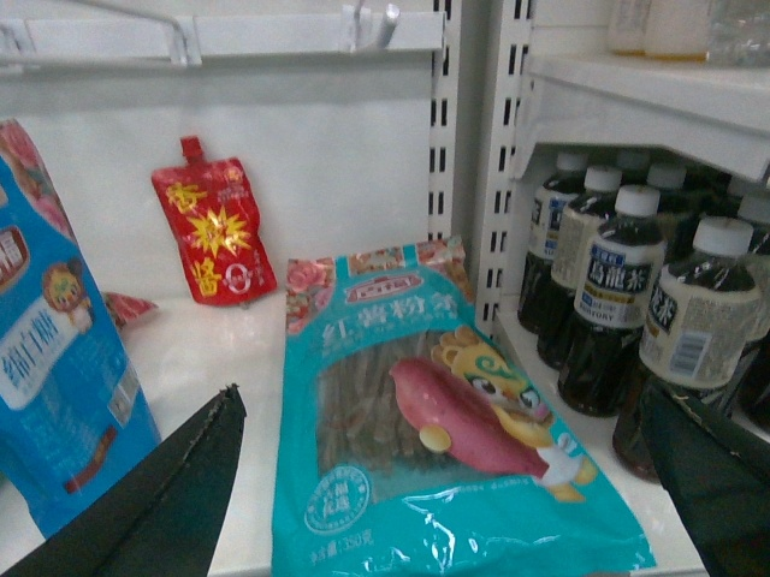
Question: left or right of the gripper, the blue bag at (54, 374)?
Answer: left

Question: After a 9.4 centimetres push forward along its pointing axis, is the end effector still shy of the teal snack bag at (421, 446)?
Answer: yes

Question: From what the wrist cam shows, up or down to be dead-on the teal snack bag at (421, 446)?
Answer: down

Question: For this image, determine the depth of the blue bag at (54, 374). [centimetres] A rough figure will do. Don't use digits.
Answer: twenty-seven centimetres

